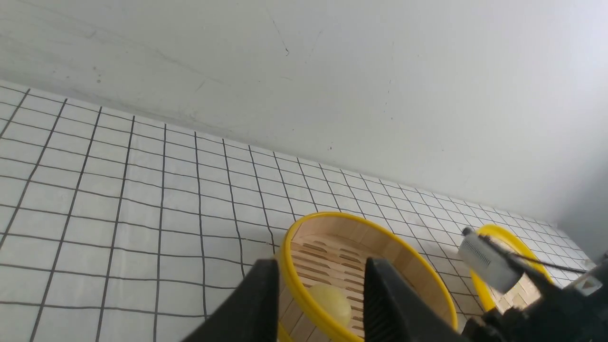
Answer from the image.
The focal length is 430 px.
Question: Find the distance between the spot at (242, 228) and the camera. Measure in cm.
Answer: Estimated at 50.7 cm.

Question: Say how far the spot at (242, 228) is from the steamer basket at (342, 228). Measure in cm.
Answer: approx 12.4 cm

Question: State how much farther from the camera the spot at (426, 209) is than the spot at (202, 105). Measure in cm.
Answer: Depth difference is 11.2 cm.

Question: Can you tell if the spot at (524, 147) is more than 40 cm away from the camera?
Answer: Yes

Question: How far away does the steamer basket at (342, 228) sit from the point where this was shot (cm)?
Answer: It's 53.7 cm away.

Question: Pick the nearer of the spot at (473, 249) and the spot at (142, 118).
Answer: The spot at (473, 249) is closest.

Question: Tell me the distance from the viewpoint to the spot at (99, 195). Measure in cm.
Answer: That's 45.1 cm.

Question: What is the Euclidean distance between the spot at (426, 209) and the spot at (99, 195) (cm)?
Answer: About 53.6 cm, straight-line.

